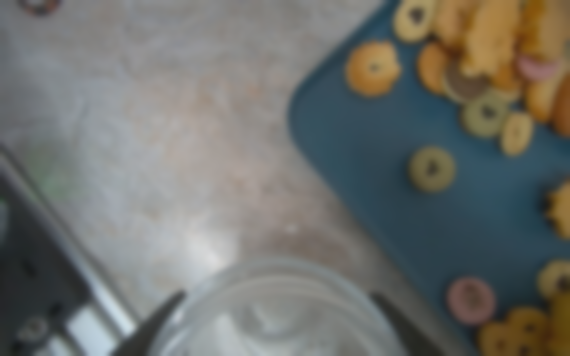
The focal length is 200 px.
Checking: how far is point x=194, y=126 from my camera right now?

I'd estimate 16.7 cm.

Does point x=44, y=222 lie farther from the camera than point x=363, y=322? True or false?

True

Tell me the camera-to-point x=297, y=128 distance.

The camera is 16.1 cm from point x=297, y=128.

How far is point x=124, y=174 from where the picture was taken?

Approximately 16.5 cm.

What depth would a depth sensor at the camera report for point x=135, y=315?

15.6 cm or so.

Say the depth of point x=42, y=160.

About 16.8 cm.

